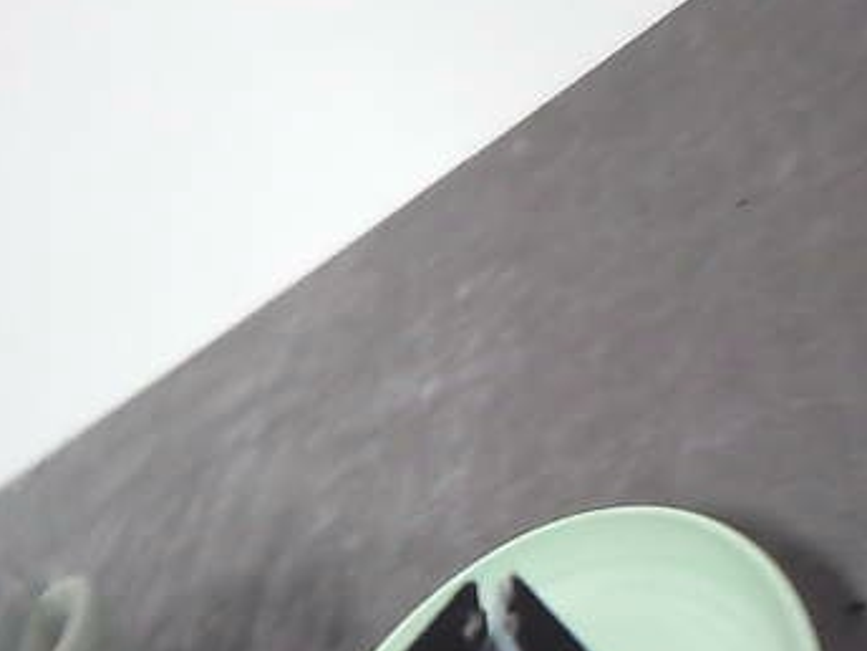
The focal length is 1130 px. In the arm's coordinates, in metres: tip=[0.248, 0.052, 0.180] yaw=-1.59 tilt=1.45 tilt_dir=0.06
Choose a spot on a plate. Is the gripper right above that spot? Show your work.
Plate: at (727, 649)
Going straight down, the gripper lands: below the image
Offset right in the image ≈ -0.023 m
Offset up in the image ≈ 0.146 m
Image right, in the arm's axes = (cos(yaw), sin(yaw)) = (cos(-1.59), sin(-1.59)) = (-0.019, -1.000)
Image up, in the arm's axes = (-sin(yaw), cos(yaw)) = (1.000, -0.019)
Move = offset right · image right + offset up · image up = -0.023 · (-0.019, -1.000) + 0.146 · (1.000, -0.019) = (0.146, 0.020) m
Target = tip + move = (0.248, 0.052) + (0.146, 0.020) = (0.394, 0.072) m
Distance to move = √(0.146² + 0.020²) = 0.147 m
Lined up (within 0.02 m)? 0.147 ≥ 0.02, so no
